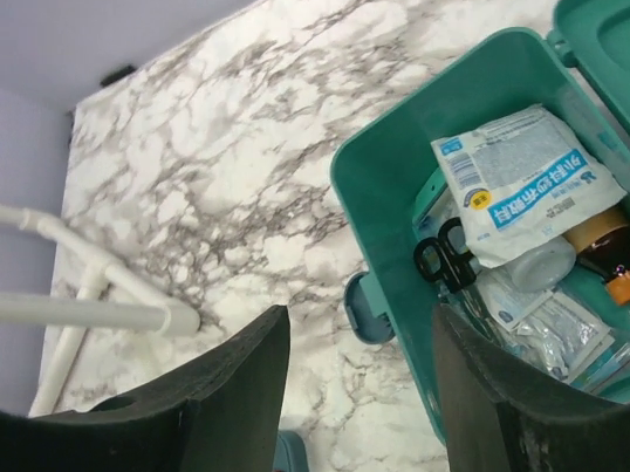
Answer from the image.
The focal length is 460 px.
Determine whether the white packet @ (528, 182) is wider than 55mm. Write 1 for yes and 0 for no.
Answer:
1
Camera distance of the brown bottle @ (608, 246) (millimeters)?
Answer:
301mm
